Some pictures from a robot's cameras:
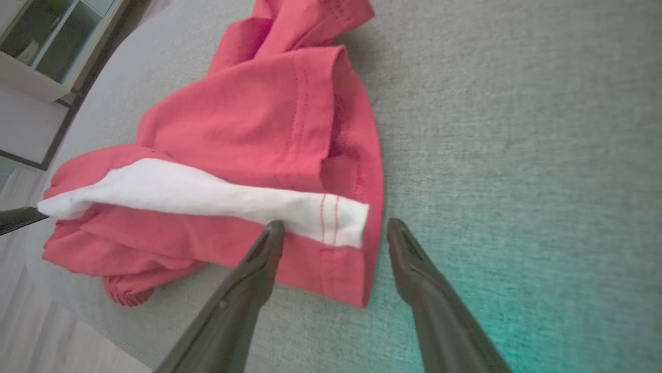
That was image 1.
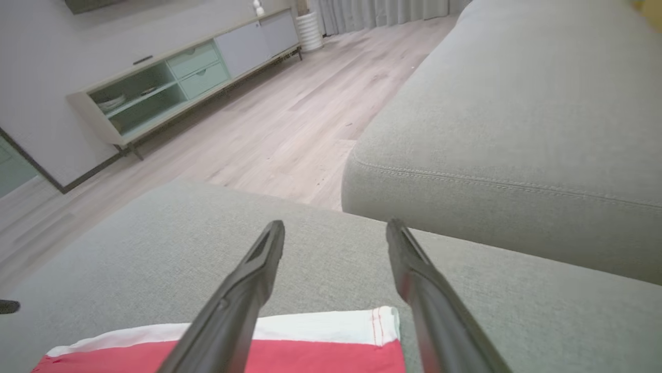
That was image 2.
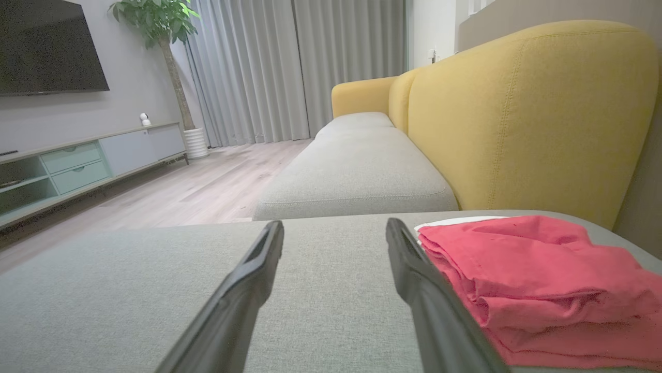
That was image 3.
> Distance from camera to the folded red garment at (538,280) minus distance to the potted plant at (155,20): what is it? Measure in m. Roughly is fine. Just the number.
-2.50
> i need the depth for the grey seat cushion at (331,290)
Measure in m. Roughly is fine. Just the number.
0.29
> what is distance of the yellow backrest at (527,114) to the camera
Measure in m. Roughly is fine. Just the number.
0.48
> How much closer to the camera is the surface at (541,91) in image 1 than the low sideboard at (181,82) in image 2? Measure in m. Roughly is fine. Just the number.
1.77
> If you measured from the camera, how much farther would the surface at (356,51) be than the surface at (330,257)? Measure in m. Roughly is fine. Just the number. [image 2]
2.28
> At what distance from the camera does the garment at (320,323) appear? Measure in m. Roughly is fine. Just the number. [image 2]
0.19
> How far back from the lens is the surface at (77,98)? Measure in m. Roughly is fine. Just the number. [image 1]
1.69
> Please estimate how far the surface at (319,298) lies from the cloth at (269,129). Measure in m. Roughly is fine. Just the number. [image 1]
0.08
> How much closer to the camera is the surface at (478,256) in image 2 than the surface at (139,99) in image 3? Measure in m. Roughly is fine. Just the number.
2.58
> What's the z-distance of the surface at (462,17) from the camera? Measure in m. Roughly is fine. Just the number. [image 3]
1.47
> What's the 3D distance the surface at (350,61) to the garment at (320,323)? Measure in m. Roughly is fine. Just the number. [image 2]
2.52
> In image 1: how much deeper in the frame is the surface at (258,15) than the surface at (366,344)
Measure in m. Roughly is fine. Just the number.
0.04
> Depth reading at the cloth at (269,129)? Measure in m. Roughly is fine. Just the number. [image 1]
0.12
